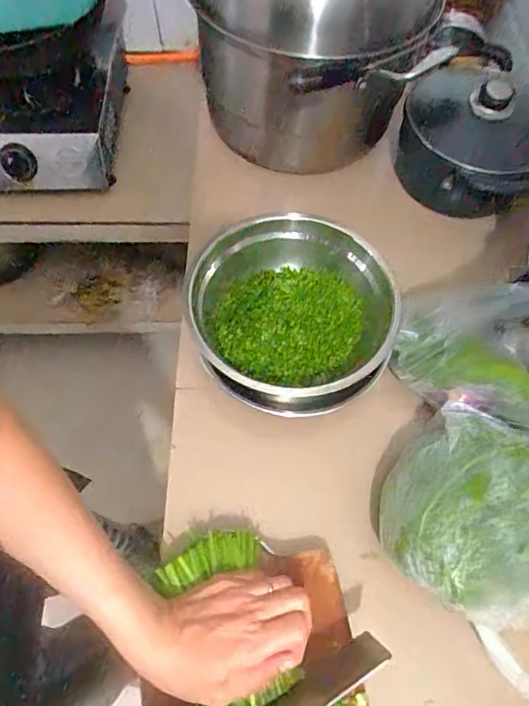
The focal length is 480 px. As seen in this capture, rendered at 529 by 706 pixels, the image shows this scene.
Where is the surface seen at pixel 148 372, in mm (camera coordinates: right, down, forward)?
(-325, 55, 1339)

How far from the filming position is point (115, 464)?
132.7 cm

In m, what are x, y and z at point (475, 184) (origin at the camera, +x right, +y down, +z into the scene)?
(0.270, -0.216, 0.611)

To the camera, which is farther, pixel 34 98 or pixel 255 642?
pixel 34 98

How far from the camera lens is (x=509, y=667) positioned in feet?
1.326

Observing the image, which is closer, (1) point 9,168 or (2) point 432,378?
(2) point 432,378

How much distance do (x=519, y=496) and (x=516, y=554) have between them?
0.047 metres

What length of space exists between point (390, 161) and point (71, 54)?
54.3 cm

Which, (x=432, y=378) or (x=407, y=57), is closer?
(x=432, y=378)

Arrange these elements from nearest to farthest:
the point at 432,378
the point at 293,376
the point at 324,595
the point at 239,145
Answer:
the point at 324,595
the point at 432,378
the point at 293,376
the point at 239,145

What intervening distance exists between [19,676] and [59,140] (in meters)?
0.765

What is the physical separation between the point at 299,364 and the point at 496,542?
0.840ft

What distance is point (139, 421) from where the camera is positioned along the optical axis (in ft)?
4.413

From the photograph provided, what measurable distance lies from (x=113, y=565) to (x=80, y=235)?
70.4cm

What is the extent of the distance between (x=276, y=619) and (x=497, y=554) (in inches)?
7.17

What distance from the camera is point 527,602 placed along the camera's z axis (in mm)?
384

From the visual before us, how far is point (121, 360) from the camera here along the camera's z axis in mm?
1350

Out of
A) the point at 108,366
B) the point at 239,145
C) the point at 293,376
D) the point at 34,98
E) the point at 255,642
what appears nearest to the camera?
the point at 255,642

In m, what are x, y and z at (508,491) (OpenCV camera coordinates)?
(0.203, 0.116, 0.398)

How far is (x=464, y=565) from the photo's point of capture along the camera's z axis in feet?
1.234

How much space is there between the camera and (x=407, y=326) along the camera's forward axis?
1.644 ft

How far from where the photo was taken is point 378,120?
2.053 ft

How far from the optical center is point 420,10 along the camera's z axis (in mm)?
519
